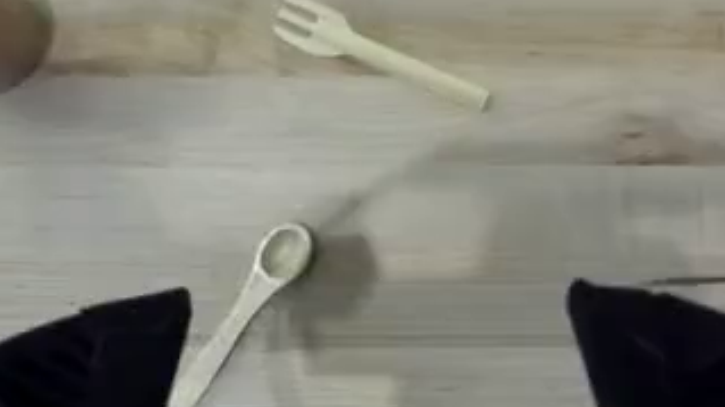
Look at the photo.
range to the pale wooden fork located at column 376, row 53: 16.4 inches.
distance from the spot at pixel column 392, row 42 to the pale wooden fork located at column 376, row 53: 0.5 inches.
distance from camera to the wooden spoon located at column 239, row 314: 16.3 inches.
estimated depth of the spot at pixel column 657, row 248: 16.3 inches.
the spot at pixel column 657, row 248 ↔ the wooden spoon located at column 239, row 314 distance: 8.3 inches.
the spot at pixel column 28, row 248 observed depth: 16.5 inches.
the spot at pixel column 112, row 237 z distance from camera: 16.5 inches.
